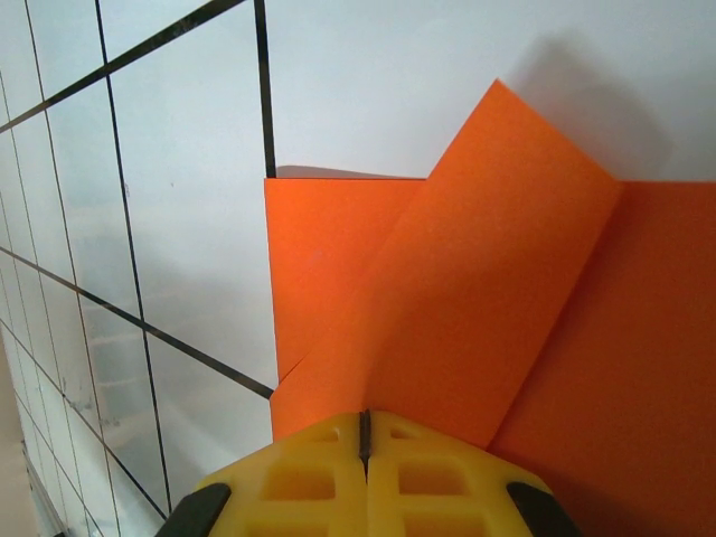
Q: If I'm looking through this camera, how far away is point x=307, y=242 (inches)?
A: 3.8 in
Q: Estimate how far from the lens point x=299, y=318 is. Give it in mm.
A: 105 mm
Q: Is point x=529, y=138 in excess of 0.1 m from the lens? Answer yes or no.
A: no
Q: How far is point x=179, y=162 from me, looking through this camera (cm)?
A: 13.5 cm
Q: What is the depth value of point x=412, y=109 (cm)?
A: 7.4 cm
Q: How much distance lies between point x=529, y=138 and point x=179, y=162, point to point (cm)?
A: 10.9 cm
